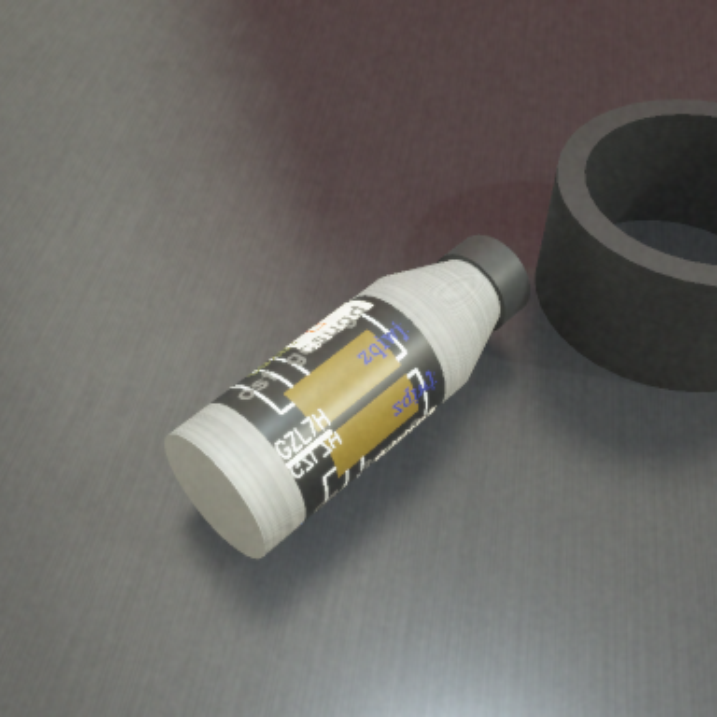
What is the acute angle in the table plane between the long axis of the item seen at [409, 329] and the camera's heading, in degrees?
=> ~44 deg.
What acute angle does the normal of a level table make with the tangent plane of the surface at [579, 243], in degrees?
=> ~0 deg.
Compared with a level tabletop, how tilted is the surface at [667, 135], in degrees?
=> ~90 deg.
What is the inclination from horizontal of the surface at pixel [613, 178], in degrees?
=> ~90 deg.
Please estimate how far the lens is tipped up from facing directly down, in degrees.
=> ~41 deg.
